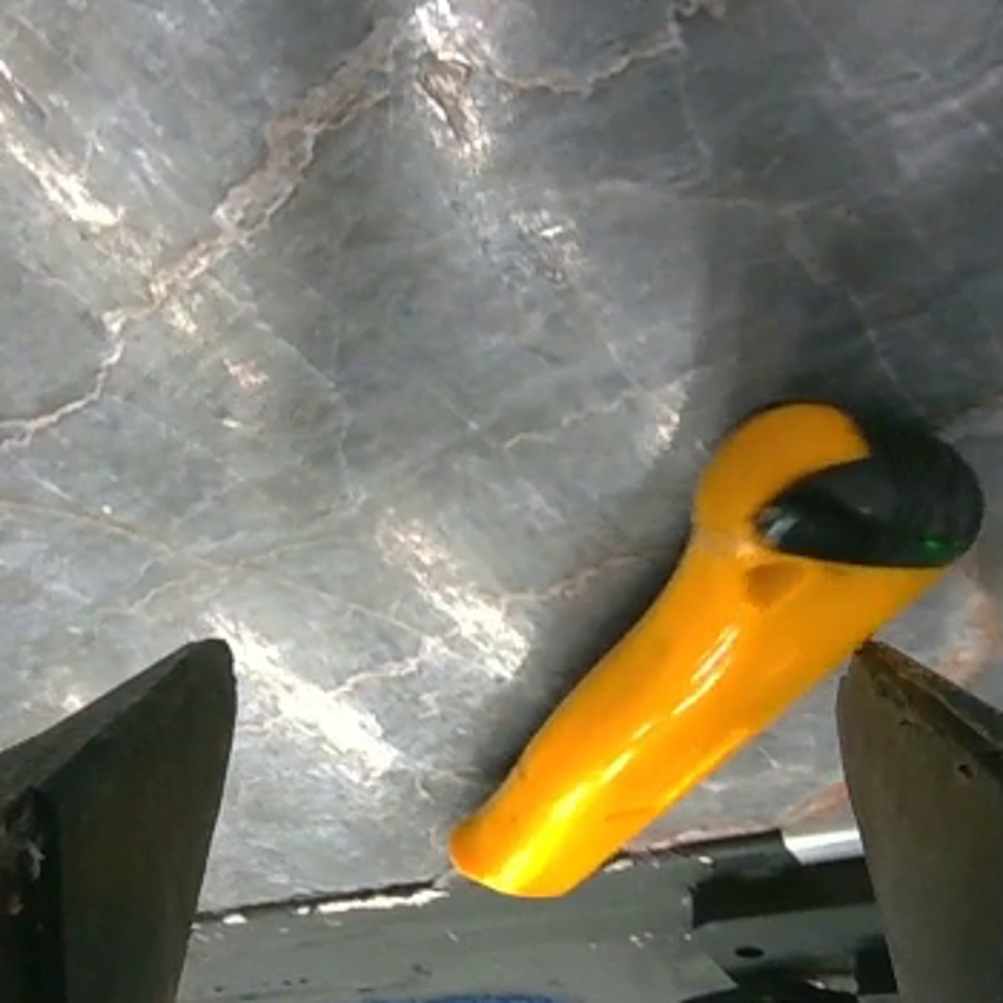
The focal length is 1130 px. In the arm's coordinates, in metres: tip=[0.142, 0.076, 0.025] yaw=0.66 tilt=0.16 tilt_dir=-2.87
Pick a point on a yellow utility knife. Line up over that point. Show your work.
Yellow utility knife: pixel (829, 522)
Going straight down, the gripper lands at: (550, 565)
Gap right in the image ~ 0.033 m
Gap up in the image ~ 0.033 m
Image right, in the arm's axes = (cos(yaw), sin(yaw)) = (cos(0.66), sin(0.66)) = (0.790, 0.613)
Image up, in the arm's axes = (-sin(yaw), cos(yaw)) = (-0.613, 0.790)
Move = gap right * image right + gap up * image up = 0.033 * (0.790, 0.613) + 0.033 * (-0.613, 0.790) = (0.006, 0.046) m
Goal = tip + move = (0.142, 0.076) + (0.006, 0.046) = (0.148, 0.122) m
Distance to move = sqrt(0.006**2 + 0.046**2) = 0.046 m
Lined up before the move (within 0.02 m)? 0.046 >= 0.02, so no
